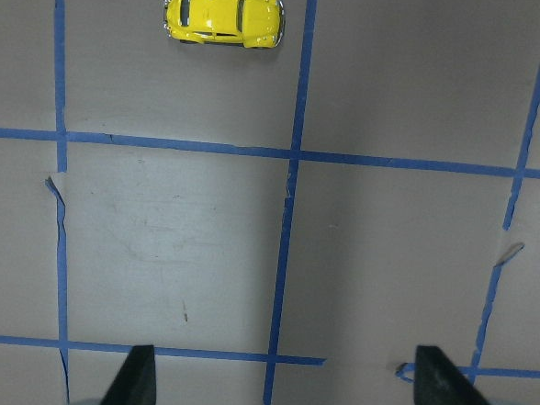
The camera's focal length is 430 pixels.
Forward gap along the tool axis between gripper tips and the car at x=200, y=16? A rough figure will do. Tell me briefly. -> About 247 mm along the axis.
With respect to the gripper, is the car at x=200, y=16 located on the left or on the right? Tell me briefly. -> Looks like left.
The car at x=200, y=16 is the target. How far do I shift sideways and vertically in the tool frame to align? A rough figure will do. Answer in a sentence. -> It's 58 mm to the left and 198 mm up in the gripper's frame.
